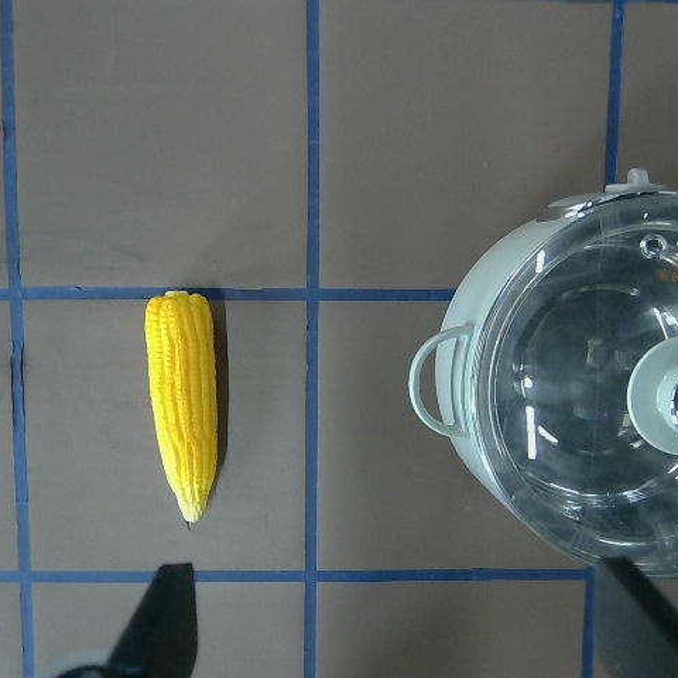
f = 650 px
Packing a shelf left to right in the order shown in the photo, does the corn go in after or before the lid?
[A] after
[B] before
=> B
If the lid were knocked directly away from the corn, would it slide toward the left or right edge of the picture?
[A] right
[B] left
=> A
